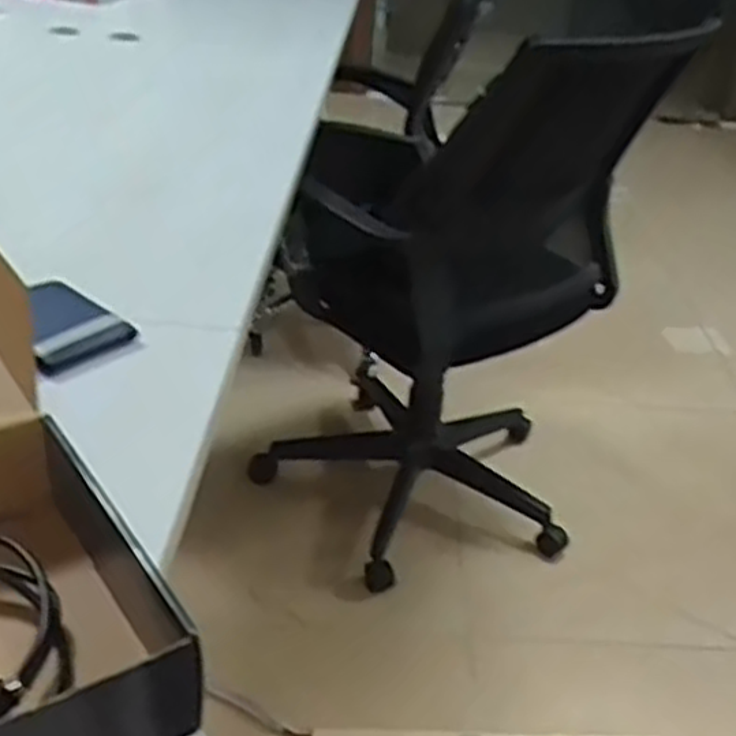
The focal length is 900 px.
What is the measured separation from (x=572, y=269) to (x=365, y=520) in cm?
62.5

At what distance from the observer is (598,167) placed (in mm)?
1396

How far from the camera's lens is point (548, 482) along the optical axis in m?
1.816

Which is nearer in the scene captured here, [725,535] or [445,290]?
[445,290]

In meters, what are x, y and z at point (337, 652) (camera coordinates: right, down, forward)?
(-0.051, 0.483, 1.511)

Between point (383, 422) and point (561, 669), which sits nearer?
point (561, 669)

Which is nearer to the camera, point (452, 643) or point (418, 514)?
point (452, 643)

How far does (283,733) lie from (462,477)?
2.075ft

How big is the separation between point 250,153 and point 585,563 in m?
0.978

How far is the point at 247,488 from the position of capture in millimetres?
1804

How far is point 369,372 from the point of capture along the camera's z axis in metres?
2.138

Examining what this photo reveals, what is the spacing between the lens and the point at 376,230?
1.321 metres

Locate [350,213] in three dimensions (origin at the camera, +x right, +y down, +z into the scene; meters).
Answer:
(-0.025, -0.227, 1.351)

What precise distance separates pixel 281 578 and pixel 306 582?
0.048 m

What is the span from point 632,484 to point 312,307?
72.2cm

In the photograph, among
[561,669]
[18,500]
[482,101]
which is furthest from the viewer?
[561,669]

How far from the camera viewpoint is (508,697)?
1447 mm

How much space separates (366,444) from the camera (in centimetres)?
188.8

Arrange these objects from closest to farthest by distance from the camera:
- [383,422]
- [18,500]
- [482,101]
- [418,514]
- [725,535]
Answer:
[18,500] < [482,101] < [725,535] < [418,514] < [383,422]

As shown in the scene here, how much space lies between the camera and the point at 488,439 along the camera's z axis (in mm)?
2034

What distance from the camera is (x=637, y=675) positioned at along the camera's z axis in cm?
139.4

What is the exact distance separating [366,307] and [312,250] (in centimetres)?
12.9

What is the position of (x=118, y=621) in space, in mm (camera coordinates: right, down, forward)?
(-154, 157, 555)
